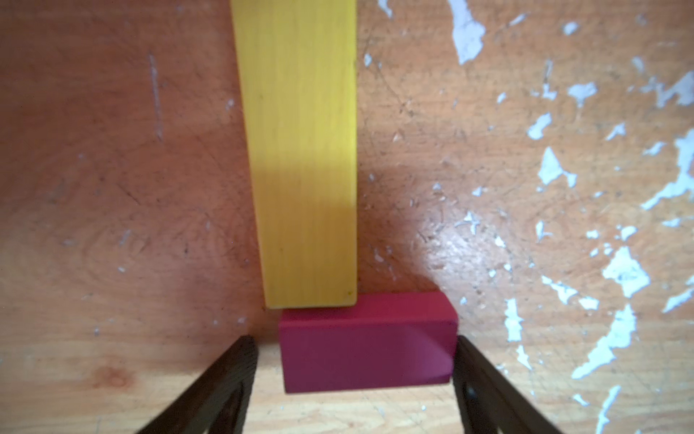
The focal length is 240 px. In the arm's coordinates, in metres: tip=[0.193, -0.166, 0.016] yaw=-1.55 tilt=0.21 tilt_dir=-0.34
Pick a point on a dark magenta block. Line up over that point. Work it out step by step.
Dark magenta block: at (365, 344)
Where the gripper would land: (351, 347)
Offset right in the picture ≈ 0.004 m
Offset up in the picture ≈ 0.013 m
Picture right, in the arm's axes = (cos(yaw), sin(yaw)) = (cos(-1.55), sin(-1.55)) = (0.021, -1.000)
Picture up, in the arm's axes = (-sin(yaw), cos(yaw)) = (1.000, 0.021)
Move = offset right × picture right + offset up × picture up = 0.004 × (0.021, -1.000) + 0.013 × (1.000, 0.021) = (0.013, -0.004) m
Goal = tip + move = (0.193, -0.166) + (0.013, -0.004) = (0.206, -0.170) m
Distance to move = √(0.013² + (-0.004)²) = 0.014 m
Lined up to begin with (within 0.02 m)? 0.014 < 0.02, so yes
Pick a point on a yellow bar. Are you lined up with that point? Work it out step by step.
Yellow bar: at (304, 150)
Where the gripper would land: (351, 347)
Offset right in the picture ≈ -0.014 m
Offset up in the picture ≈ 0.071 m
Picture right, in the arm's axes = (cos(yaw), sin(yaw)) = (cos(-1.55), sin(-1.55)) = (0.021, -1.000)
Picture up, in the arm's axes = (-sin(yaw), cos(yaw)) = (1.000, 0.021)
Move = offset right × picture right + offset up × picture up = -0.014 × (0.021, -1.000) + 0.071 × (1.000, 0.021) = (0.071, 0.015) m
Goal = tip + move = (0.193, -0.166) + (0.071, 0.015) = (0.264, -0.151) m
Distance to move = √(0.071² + 0.015²) = 0.073 m
Lined up (within 0.02 m)? 0.073 ≥ 0.02, so no
